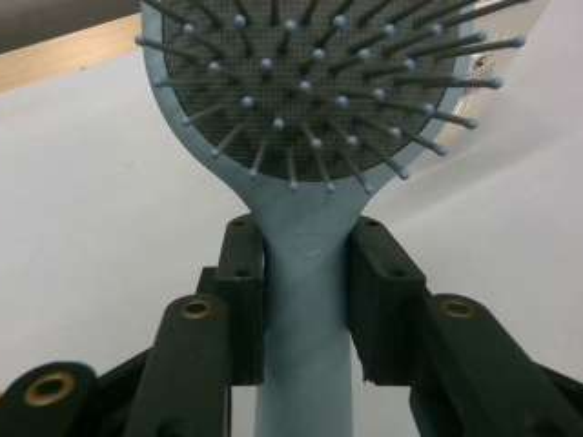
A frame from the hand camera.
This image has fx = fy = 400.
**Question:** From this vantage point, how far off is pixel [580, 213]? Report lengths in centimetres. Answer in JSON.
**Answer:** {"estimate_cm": 24.1}

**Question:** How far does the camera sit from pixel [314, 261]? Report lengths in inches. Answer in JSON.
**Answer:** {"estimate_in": 3.5}

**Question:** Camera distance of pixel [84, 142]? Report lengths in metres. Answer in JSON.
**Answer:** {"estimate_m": 0.271}

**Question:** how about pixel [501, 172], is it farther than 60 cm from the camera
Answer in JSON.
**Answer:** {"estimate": false}

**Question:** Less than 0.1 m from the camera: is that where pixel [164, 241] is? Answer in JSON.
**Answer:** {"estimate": false}

